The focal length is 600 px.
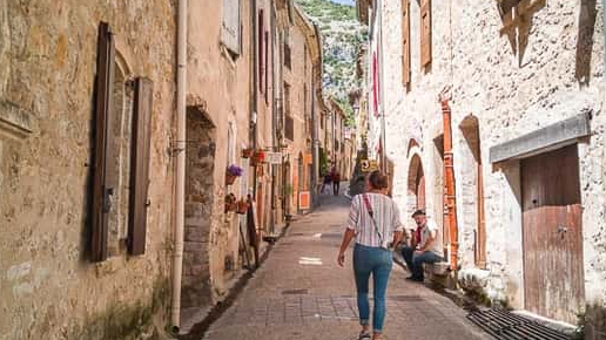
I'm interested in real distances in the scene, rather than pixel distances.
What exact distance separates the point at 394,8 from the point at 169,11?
7950mm

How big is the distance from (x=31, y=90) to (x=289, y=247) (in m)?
11.6

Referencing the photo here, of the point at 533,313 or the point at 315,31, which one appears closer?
the point at 533,313

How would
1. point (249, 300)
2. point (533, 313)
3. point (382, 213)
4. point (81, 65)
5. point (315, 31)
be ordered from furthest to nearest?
point (315, 31) → point (249, 300) → point (533, 313) → point (382, 213) → point (81, 65)

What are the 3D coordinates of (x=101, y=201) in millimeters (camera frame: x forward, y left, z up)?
(3574, 1182, -183)

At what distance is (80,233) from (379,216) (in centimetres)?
263

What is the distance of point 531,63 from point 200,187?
4.07 meters

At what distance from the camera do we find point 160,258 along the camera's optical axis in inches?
219

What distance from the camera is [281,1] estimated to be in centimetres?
1749

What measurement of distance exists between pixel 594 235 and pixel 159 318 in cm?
380

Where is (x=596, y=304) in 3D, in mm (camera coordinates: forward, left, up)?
(4625, -2301, -1056)

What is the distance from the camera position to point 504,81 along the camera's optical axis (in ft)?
21.9

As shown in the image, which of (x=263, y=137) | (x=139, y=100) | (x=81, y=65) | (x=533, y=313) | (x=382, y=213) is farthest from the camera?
(x=263, y=137)

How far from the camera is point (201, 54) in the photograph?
699cm

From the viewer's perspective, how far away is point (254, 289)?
28.2 ft

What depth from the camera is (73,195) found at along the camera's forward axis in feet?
10.9

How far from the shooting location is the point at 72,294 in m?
3.31

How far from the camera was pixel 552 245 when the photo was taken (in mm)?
5850

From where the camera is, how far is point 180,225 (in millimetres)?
6075

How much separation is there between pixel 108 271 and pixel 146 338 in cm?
123

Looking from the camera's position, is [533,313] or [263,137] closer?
[533,313]

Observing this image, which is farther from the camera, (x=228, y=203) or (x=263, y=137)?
(x=263, y=137)

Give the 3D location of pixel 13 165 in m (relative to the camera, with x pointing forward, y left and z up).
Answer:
(2.54, 1.20, 0.02)
